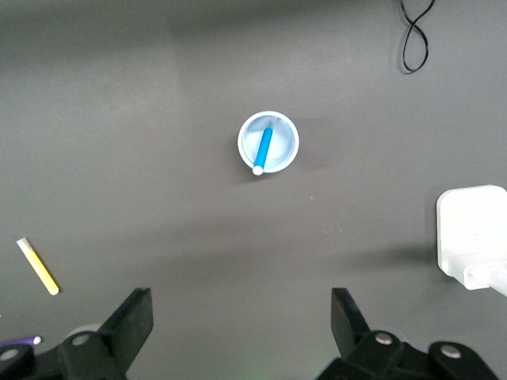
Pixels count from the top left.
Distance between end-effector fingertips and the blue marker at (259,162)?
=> 0.307 m
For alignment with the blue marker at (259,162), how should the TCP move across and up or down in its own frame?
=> right by 0.019 m, then up by 0.068 m
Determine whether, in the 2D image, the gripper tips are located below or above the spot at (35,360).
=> above
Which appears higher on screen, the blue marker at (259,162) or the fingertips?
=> the blue marker at (259,162)
